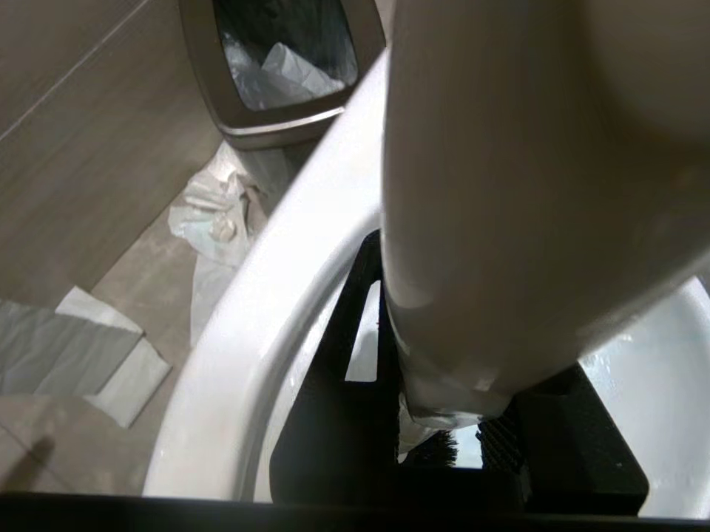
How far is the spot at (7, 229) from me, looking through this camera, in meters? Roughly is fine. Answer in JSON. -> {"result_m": 0.55}
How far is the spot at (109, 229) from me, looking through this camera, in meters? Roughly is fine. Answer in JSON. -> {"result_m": 0.67}
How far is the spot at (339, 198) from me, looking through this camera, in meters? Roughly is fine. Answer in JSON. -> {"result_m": 0.27}
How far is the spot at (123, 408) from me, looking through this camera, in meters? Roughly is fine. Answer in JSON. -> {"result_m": 0.68}
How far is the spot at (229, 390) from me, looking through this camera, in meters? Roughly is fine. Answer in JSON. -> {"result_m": 0.25}
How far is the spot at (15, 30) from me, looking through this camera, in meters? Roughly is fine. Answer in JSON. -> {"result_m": 0.42}
